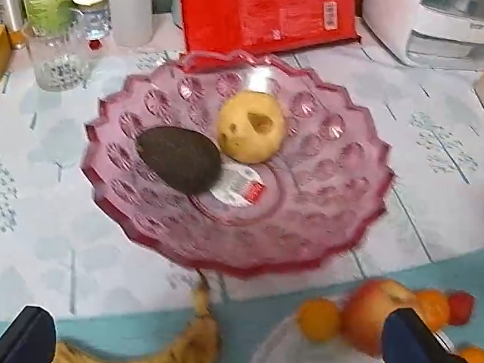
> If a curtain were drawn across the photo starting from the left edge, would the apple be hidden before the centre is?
No
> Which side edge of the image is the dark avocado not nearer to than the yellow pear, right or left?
Right
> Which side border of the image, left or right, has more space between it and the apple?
Left
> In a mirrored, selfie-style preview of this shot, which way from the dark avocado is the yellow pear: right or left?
Left
